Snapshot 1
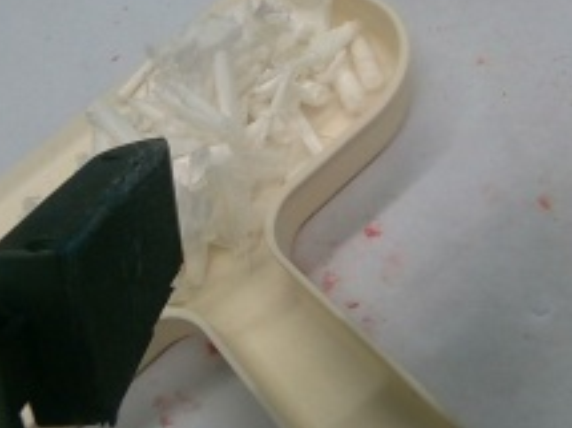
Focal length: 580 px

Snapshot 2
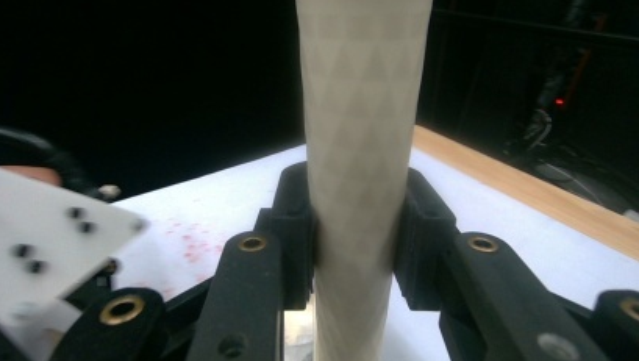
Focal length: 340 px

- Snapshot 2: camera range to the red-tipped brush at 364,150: 69 mm.
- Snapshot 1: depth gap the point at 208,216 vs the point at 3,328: 75 mm.
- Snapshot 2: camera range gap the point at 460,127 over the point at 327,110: 1249 mm.
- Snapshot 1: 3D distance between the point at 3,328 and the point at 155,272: 28 mm.
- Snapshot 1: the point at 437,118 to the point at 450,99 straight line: 8 mm.
